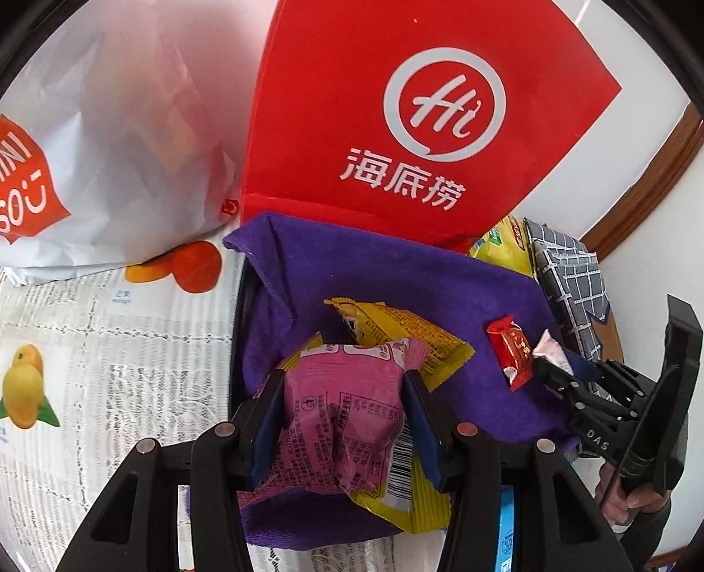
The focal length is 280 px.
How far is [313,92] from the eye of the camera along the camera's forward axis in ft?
0.416

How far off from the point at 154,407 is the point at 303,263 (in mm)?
149

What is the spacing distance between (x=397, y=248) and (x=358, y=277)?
1.59 inches

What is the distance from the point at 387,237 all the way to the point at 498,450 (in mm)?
187

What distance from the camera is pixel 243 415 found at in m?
0.077

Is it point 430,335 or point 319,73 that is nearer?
point 319,73

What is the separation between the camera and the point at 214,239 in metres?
0.209

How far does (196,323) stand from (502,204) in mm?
258

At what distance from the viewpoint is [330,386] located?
96 mm

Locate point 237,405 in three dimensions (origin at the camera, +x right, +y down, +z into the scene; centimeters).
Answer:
(-5.6, 5.7, 11.8)

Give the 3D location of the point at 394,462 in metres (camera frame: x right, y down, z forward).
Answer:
(0.017, 0.067, 0.091)

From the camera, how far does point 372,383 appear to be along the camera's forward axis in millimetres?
99

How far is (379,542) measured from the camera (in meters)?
0.119

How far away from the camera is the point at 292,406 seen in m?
0.094

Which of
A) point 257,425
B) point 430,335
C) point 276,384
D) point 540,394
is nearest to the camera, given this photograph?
point 257,425

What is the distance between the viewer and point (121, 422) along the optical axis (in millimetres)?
107

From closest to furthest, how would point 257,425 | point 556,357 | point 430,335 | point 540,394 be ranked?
point 257,425, point 430,335, point 556,357, point 540,394

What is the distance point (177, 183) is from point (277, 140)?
0.231 feet

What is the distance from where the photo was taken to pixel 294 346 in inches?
6.97

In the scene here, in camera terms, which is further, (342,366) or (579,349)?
(579,349)

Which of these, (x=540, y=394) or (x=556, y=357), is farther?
(x=540, y=394)

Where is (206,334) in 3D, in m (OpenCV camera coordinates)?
(-0.096, 0.031, 0.164)

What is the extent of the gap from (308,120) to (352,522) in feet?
0.734
